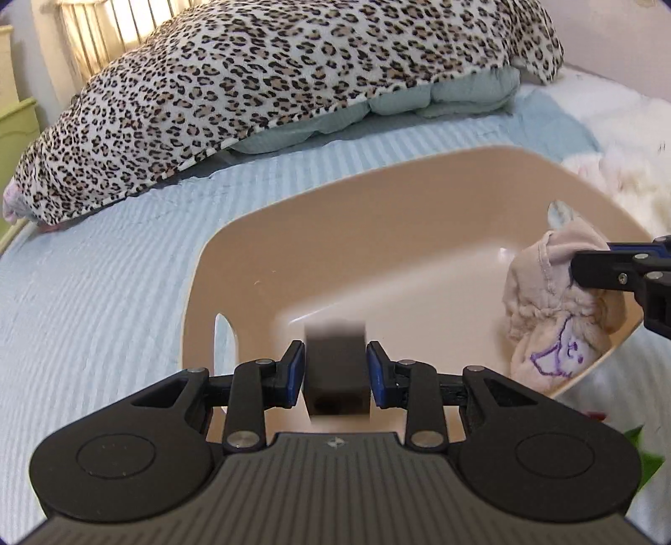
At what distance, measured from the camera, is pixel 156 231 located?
462mm

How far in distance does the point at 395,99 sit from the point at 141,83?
0.533m

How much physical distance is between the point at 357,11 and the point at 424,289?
0.507 meters

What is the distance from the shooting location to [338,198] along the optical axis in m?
0.245

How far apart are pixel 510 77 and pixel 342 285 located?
2.109ft

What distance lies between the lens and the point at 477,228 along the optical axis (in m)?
0.288

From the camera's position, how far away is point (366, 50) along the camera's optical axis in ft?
1.511

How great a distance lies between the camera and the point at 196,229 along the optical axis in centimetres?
43.3

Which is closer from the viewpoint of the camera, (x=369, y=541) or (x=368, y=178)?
(x=369, y=541)

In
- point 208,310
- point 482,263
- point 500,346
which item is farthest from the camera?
point 482,263

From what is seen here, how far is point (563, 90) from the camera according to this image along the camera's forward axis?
1.617 feet

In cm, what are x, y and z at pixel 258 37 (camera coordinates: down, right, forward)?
(-42.2, -13.9, 43.1)

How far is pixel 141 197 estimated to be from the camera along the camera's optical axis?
21.98 inches

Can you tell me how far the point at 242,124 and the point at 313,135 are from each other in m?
0.156

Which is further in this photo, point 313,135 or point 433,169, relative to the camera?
point 313,135

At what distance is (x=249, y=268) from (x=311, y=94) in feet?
1.349

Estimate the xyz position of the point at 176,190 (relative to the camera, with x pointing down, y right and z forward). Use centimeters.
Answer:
(-16.3, -31.2, 54.1)

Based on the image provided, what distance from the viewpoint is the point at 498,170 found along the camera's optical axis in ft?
0.819

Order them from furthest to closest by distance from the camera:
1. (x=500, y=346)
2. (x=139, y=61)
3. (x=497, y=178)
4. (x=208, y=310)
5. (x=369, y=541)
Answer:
(x=139, y=61)
(x=497, y=178)
(x=500, y=346)
(x=208, y=310)
(x=369, y=541)

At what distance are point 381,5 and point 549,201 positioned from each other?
479mm

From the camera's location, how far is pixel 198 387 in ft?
0.267

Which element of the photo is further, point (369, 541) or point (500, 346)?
point (500, 346)

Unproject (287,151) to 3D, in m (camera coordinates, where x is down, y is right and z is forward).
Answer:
(-0.241, -0.097, 0.580)
